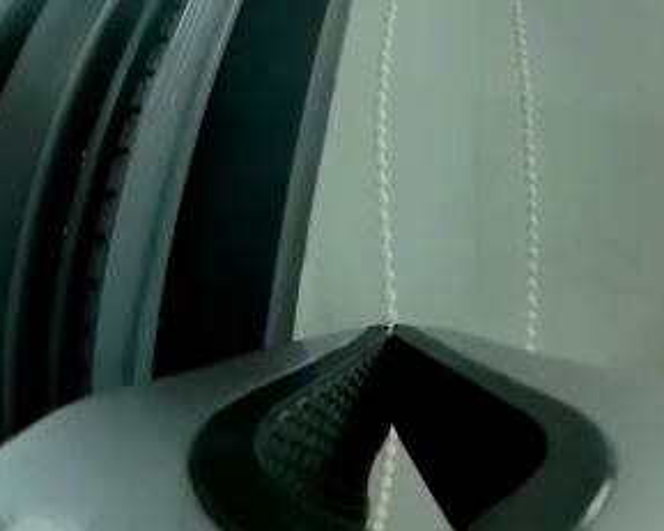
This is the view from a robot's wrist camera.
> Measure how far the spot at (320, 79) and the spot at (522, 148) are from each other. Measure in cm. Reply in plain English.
Straight-line distance, the spot at (320, 79) to the spot at (522, 148): 11.0 cm.
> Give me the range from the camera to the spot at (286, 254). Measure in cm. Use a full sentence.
In camera coordinates, the spot at (286, 254) has a depth of 15.1 cm.
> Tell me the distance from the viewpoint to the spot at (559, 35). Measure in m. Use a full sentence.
The z-distance from the camera to the spot at (559, 35) is 0.143 m.
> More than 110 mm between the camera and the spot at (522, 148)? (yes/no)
yes
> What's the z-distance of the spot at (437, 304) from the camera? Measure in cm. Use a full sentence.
The estimated depth of the spot at (437, 304) from the camera is 16.3 cm.
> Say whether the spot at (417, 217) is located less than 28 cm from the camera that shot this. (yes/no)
yes
